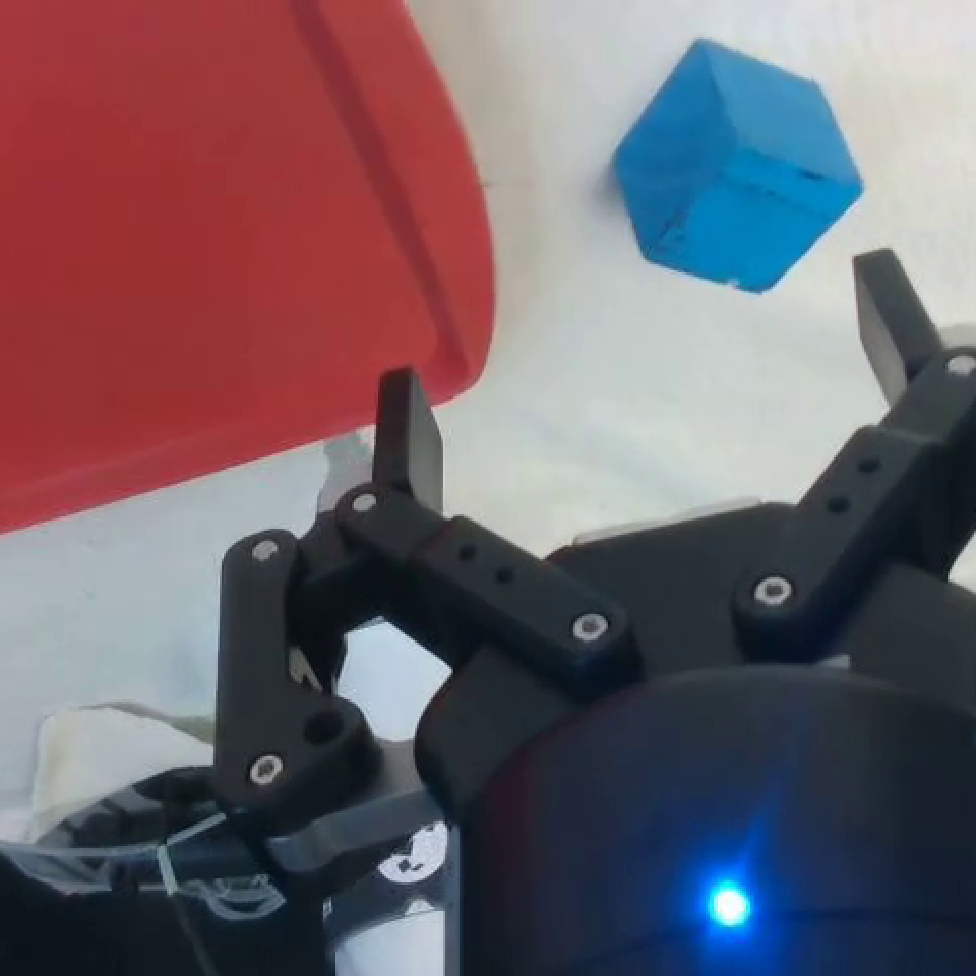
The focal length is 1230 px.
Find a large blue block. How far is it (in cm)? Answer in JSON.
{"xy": [735, 167], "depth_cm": 35.7}
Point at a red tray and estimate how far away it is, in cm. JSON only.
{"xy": [131, 242], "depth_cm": 41.4}
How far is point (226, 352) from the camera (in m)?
0.463
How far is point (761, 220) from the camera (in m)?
0.376
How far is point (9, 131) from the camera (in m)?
0.371
